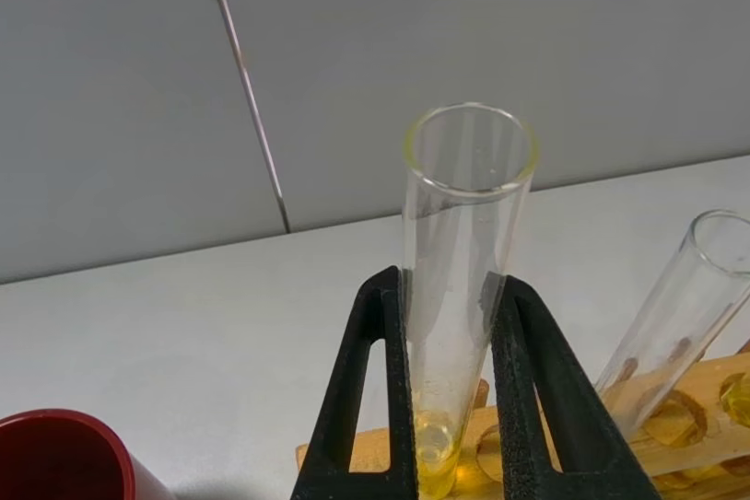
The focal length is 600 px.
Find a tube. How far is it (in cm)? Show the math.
Position in the image: (722, 261)
Edge pixels: (649, 293), (709, 342)
Apparent span = √((709 - 649)² + (342 - 293)²) = 77 px
Physical span ≈ 1.7 cm
Distance = focal length · physical span / apparent span = 600 · 1.7 / 77 = 13.2 cm
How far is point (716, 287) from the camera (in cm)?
12.0
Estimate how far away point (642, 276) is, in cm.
35.5
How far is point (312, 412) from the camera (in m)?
0.314
